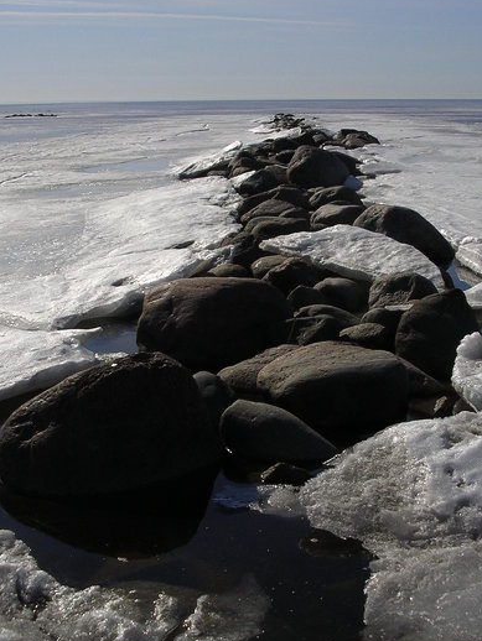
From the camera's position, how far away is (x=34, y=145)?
27.2m

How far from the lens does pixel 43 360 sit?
495 cm

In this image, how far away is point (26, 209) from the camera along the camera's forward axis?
1150 cm

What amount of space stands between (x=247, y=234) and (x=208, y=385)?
3831mm

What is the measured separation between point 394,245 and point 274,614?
16.1 ft

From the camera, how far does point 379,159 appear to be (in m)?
17.7

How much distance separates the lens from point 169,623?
2660 millimetres

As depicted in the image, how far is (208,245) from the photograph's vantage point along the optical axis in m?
7.99

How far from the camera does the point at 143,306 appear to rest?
19.5ft

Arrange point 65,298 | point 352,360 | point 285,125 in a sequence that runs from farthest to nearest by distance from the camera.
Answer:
1. point 285,125
2. point 65,298
3. point 352,360

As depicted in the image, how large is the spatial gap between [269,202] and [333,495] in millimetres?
6512

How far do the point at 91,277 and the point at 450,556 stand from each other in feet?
15.9

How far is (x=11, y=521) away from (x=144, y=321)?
2.32 metres

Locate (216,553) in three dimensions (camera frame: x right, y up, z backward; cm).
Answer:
(-9, -89, -309)

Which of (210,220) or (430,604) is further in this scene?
(210,220)

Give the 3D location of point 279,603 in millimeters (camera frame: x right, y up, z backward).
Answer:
(131, -956, -2747)

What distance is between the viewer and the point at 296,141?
19082 millimetres

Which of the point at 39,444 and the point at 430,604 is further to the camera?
the point at 39,444

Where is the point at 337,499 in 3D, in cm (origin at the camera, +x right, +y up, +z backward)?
(41, -76, -342)

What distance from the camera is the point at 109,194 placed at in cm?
1284

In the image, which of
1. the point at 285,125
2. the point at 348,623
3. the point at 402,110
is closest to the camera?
the point at 348,623

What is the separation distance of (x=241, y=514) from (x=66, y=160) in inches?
714

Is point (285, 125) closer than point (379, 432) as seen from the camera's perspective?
No
